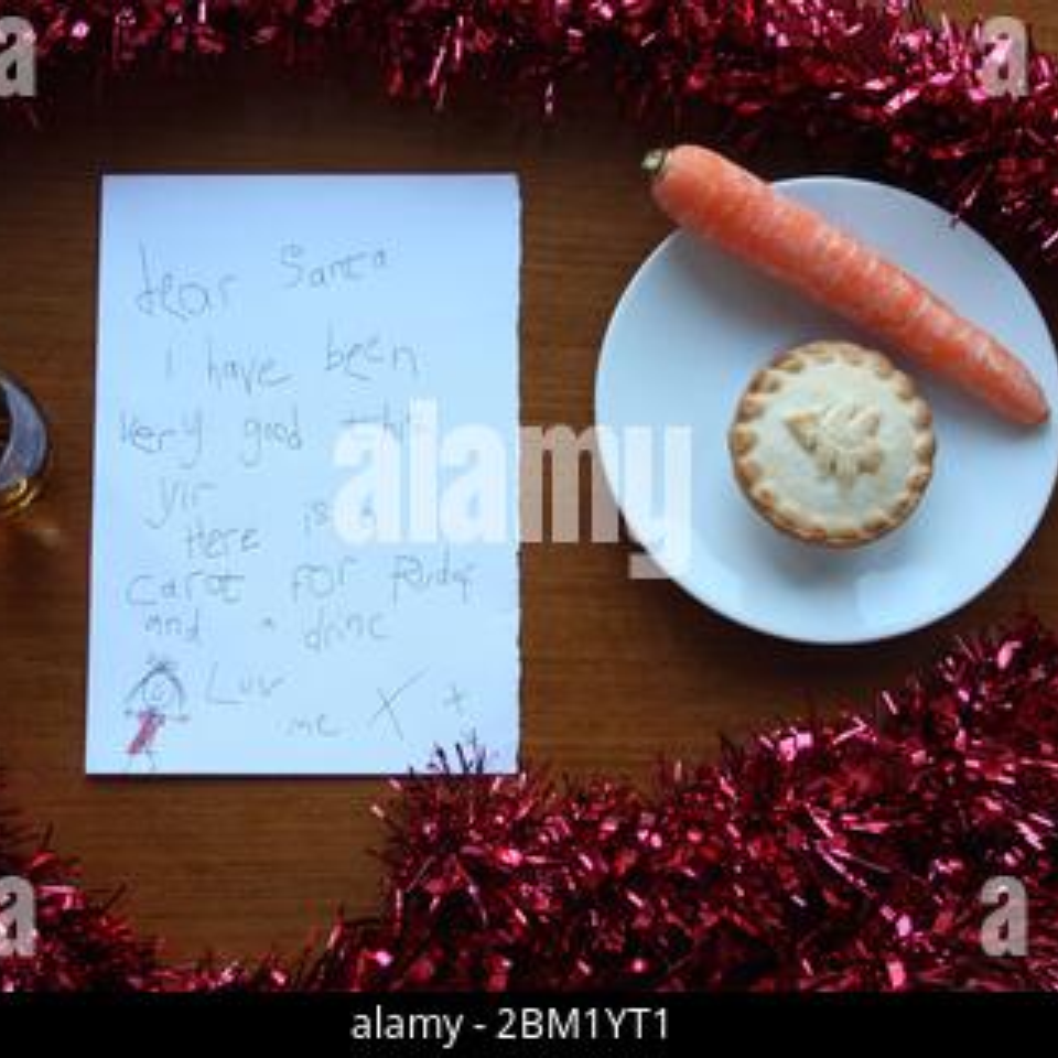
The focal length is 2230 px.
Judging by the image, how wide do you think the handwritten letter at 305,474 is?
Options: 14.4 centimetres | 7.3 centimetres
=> 14.4 centimetres
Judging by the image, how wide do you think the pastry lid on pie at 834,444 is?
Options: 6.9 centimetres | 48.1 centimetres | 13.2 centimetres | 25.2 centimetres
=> 6.9 centimetres
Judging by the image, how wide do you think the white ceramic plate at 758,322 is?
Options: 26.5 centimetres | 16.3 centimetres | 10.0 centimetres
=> 16.3 centimetres
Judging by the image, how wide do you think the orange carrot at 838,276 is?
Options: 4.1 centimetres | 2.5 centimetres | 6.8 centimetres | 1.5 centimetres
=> 2.5 centimetres
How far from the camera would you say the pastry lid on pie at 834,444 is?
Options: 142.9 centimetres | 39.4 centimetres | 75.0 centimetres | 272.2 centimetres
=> 75.0 centimetres
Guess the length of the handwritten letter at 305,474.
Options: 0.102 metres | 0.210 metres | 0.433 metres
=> 0.210 metres
